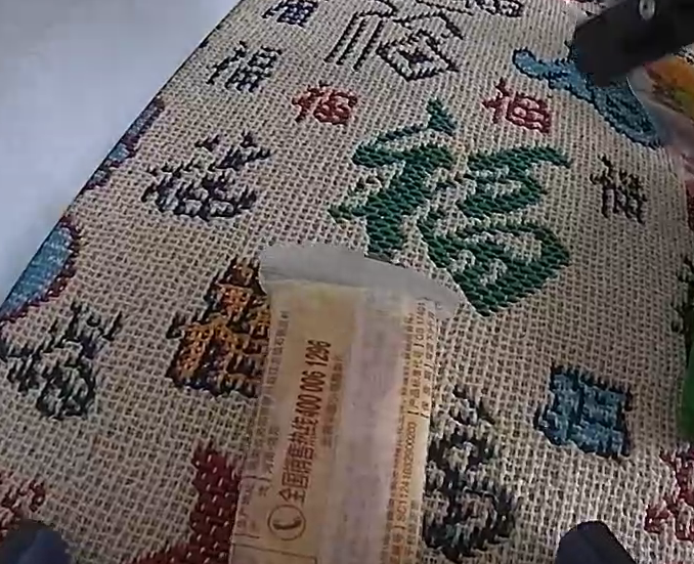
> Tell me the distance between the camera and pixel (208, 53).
The depth at pixel (208, 53) is 19.8 cm.
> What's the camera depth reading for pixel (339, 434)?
Pixel (339, 434) lies at roughly 11.5 cm from the camera.
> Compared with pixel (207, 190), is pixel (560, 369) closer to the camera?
yep
